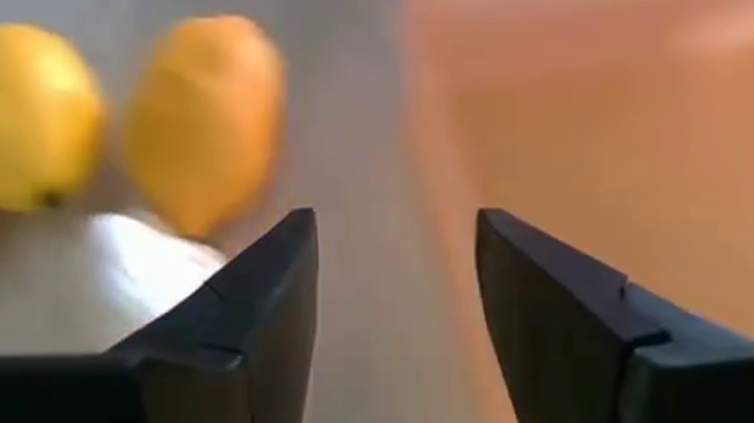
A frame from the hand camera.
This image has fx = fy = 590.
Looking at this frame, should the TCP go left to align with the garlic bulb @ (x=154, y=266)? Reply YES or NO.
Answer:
YES
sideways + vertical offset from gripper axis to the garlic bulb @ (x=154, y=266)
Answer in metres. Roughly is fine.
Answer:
left by 0.07m, down by 0.04m
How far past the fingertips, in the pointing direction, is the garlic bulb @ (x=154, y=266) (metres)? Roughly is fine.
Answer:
approx. 0.04m
